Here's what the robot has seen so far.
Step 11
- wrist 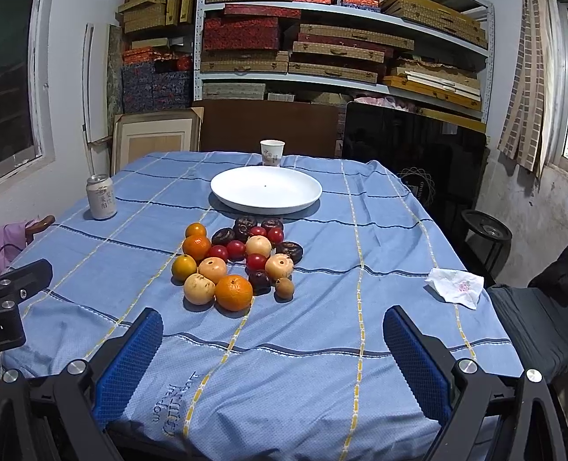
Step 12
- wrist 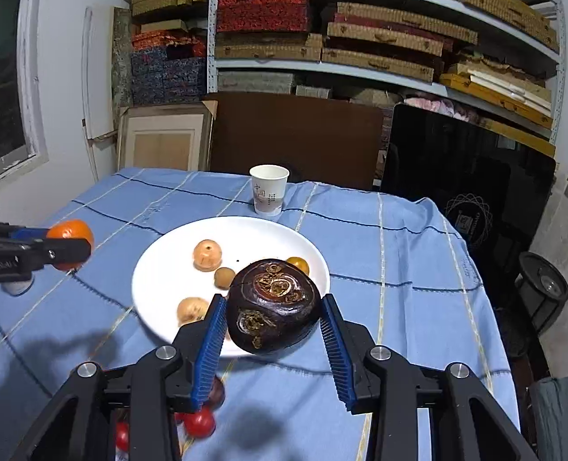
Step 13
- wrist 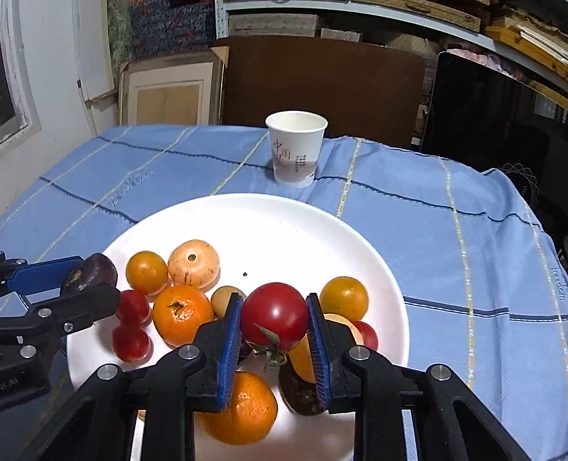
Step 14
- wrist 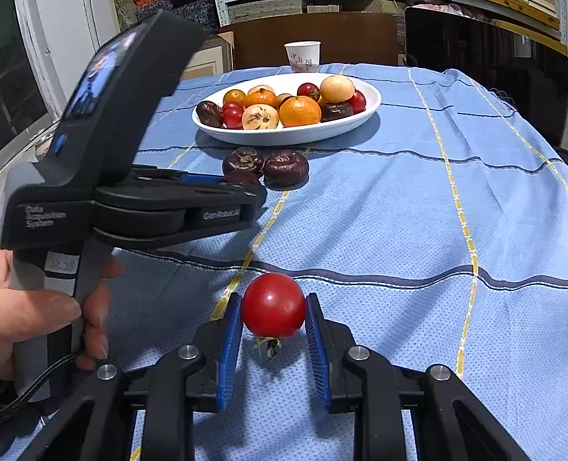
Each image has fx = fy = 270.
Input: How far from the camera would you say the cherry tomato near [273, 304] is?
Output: 0.109 metres
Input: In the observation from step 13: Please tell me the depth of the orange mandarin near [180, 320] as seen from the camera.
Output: 0.163 metres
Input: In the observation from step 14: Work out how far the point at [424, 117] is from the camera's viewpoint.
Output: 0.332 metres
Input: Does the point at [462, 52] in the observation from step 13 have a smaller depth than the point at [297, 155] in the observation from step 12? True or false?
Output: true
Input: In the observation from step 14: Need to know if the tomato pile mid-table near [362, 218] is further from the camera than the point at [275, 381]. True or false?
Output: true
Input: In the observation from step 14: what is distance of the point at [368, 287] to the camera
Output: 0.161 metres
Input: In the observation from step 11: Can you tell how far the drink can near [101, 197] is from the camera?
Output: 0.476 metres
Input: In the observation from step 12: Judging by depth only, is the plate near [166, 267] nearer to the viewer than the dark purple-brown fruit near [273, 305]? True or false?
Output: false
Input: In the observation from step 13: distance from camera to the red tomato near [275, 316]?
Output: 0.102 metres
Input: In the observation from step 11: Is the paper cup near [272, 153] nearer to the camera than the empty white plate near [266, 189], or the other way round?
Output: the empty white plate
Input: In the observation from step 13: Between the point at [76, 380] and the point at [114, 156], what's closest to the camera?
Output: the point at [76, 380]
